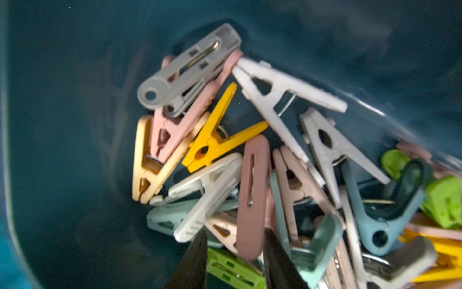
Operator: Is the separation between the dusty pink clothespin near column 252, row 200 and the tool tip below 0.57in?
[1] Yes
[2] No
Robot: [2]
